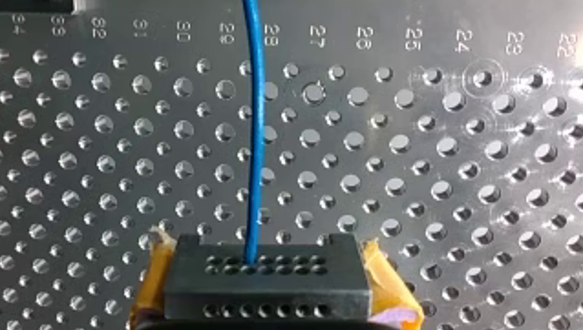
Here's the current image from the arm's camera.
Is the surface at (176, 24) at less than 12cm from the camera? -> nope
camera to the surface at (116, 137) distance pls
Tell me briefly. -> The surface at (116, 137) has a depth from the camera of 26.3cm.
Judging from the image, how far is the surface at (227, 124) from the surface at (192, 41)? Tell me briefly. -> Taking depth into account, the surface at (227, 124) and the surface at (192, 41) are 4.1cm apart.
